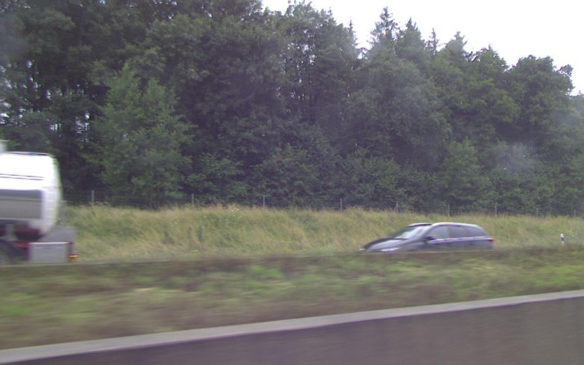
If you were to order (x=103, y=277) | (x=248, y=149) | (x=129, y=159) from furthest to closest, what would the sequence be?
(x=248, y=149), (x=129, y=159), (x=103, y=277)

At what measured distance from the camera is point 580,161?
5890cm

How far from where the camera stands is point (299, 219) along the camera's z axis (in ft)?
101

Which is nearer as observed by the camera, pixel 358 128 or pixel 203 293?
pixel 203 293

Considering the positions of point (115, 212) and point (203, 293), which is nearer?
point (203, 293)

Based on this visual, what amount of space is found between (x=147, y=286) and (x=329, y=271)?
163 centimetres

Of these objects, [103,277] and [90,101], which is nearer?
[103,277]

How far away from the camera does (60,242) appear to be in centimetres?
1327

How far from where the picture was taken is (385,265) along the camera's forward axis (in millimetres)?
5228

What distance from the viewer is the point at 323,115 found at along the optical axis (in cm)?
5197

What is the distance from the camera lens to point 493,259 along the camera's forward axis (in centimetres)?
619

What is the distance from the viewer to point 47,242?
43.0 ft

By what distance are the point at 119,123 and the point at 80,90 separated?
363 inches

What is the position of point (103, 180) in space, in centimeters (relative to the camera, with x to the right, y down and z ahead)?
(-495, -3, 1374)

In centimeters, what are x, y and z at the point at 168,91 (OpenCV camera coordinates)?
(-951, -676, 4066)

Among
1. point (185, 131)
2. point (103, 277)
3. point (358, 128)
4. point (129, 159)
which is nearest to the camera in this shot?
point (103, 277)

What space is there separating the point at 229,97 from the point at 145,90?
857 centimetres

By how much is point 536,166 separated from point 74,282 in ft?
211

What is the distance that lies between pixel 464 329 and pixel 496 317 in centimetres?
33

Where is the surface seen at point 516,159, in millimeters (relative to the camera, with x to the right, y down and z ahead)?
(24938, -2483, 56344)

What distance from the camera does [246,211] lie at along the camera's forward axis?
98.8 ft

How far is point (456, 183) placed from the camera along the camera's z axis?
51.5 m

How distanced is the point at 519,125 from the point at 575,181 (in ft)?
30.9
